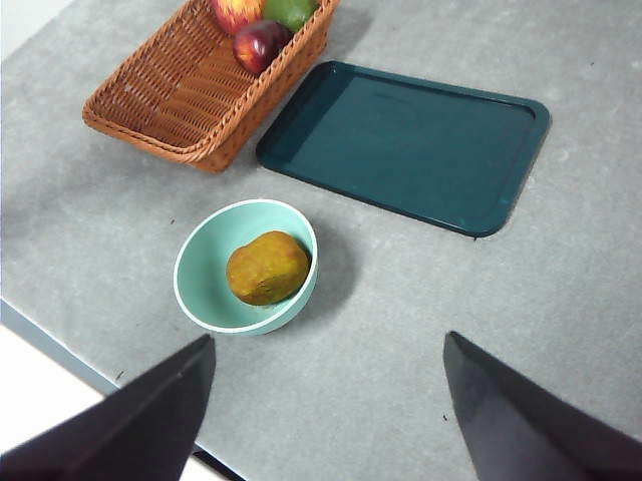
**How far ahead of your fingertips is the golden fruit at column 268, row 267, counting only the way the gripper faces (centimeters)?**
The forward distance from the fingertips along the tool axis to the golden fruit at column 268, row 267 is 22.8 centimeters.

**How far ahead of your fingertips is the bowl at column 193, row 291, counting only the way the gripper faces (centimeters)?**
The forward distance from the fingertips along the tool axis to the bowl at column 193, row 291 is 23.0 centimeters.

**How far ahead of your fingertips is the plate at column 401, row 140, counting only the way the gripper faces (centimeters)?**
The forward distance from the fingertips along the tool axis to the plate at column 401, row 140 is 35.6 centimeters.

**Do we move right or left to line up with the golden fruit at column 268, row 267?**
The lateral correction needed for the golden fruit at column 268, row 267 is to the left.

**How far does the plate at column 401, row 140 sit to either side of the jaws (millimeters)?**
The sideways correction needed to align the end effector with the plate at column 401, row 140 is 73 millimeters to the right.

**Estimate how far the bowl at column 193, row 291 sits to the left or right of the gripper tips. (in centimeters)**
To line the gripper up with the bowl at column 193, row 291, it needs to move 11.3 centimeters to the left.

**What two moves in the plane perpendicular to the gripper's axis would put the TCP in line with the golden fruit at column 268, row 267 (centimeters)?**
In the gripper's frame, pointing the fingers straight at the golden fruit at column 268, row 267 calls for a shift of 5.0 centimeters to the left and 8.1 centimeters down.

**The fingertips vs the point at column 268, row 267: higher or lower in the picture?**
In the picture, the fingertips appear lower than the point at column 268, row 267.

